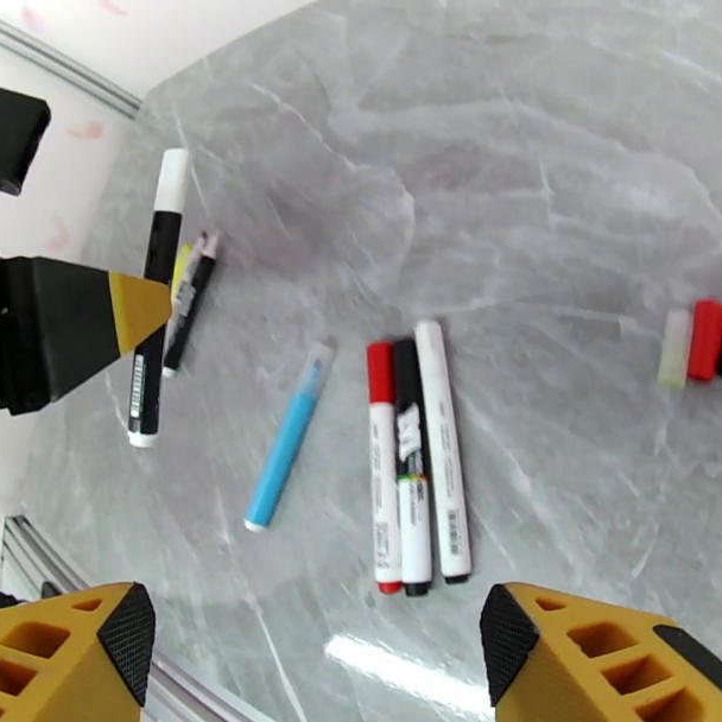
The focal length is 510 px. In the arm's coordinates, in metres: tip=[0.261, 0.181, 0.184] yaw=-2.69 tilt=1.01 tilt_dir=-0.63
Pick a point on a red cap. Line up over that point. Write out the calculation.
Red cap: pixel (382, 349)
Spot straight below the gripper: (534, 559)
Offset right in the image ≈ -0.074 m
Offset up in the image ≈ 0.127 m
Image right, in the arm's axes = (cos(yaw), sin(yaw)) = (cos(-2.69), sin(-2.69)) = (-0.900, -0.436)
Image up, in the arm's axes = (-sin(yaw), cos(yaw)) = (0.436, -0.900)
Move = offset right × image right + offset up × image up = -0.074 × (-0.900, -0.436) + 0.127 × (0.436, -0.900) = (0.122, -0.082) m
Goal = tip + move = (0.261, 0.181) + (0.122, -0.082) = (0.383, 0.099) m
Length of the move = √(0.122² + (-0.082)²) = 0.147 m
Lined up already (within 0.02 m)? 0.147 ≥ 0.02, so no
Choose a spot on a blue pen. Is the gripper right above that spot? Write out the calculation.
Blue pen: pixel (299, 412)
Spot straight below the gripper: (534, 559)
Offset right in the image ≈ -0.141 m
Offset up in the image ≈ 0.102 m
Image right, in the arm's axes = (cos(yaw), sin(yaw)) = (cos(-2.69), sin(-2.69)) = (-0.900, -0.436)
Image up, in the arm's axes = (-sin(yaw), cos(yaw)) = (0.436, -0.900)
Move = offset right × image right + offset up × image up = -0.141 × (-0.900, -0.436) + 0.102 × (0.436, -0.900) = (0.171, -0.030) m
Goal = tip + move = (0.261, 0.181) + (0.171, -0.030) = (0.432, 0.151) m
Length of the move = √(0.171² + (-0.030)²) = 0.174 m
Lined up (within 0.02 m)? 0.174 ≥ 0.02, so no
